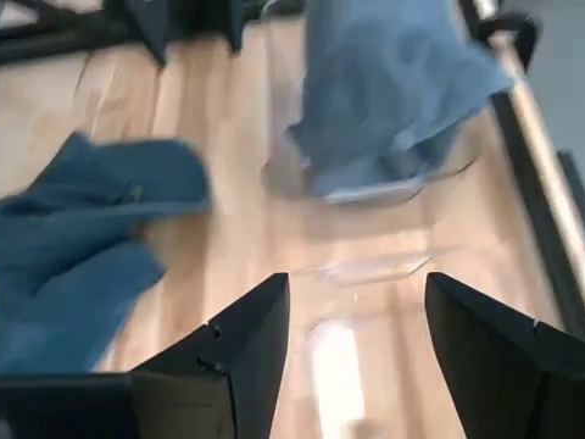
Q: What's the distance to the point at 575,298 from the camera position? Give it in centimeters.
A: 30.9 cm
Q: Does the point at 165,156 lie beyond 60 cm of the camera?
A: no
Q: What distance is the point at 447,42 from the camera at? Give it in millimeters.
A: 300 mm
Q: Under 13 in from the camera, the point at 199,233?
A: no
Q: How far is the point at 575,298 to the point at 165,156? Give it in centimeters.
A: 42.5 cm
